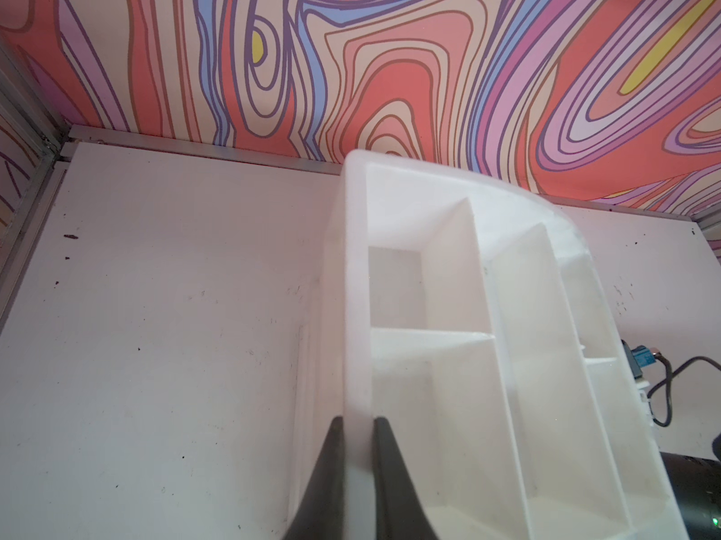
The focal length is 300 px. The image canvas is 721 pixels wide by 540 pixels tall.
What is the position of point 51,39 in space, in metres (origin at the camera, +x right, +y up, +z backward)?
(-0.328, 0.230, -0.313)

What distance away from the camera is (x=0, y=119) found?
0.34m

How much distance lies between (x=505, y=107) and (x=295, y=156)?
0.31 m

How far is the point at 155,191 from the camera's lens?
375mm

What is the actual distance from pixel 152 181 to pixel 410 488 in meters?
0.44

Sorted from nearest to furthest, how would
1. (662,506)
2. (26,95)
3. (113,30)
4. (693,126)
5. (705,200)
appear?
(662,506) → (113,30) → (26,95) → (693,126) → (705,200)

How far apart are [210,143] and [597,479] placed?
0.51 m

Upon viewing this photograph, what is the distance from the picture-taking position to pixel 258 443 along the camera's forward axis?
0.30 metres

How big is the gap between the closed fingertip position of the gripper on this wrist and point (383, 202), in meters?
0.09

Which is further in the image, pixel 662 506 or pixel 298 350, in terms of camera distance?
pixel 298 350

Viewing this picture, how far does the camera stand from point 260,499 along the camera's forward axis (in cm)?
28.8

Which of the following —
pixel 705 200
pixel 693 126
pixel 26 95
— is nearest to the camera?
pixel 26 95

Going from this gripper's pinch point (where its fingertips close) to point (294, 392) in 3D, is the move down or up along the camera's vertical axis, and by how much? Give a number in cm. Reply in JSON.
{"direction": "down", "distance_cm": 7.5}

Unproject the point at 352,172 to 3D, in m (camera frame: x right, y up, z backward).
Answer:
(-0.003, 0.037, -0.121)

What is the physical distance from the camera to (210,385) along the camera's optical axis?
31.2 cm

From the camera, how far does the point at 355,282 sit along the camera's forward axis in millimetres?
103

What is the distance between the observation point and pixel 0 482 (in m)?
0.25

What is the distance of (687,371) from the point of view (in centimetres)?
48.3

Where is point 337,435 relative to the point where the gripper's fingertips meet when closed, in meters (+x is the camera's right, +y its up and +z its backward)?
(-0.006, 0.006, 0.012)

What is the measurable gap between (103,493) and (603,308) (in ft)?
1.33

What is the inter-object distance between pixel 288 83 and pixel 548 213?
1.133ft

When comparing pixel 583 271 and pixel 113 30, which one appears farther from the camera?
pixel 113 30

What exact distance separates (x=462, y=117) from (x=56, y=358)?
54.3cm

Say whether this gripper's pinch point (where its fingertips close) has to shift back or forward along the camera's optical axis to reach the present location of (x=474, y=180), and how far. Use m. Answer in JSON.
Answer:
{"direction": "forward", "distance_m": 0.041}

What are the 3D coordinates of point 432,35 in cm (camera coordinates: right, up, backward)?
(8.2, 24.9, -33.9)

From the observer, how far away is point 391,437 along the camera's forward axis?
0.09 meters

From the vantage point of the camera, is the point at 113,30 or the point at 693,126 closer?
the point at 113,30
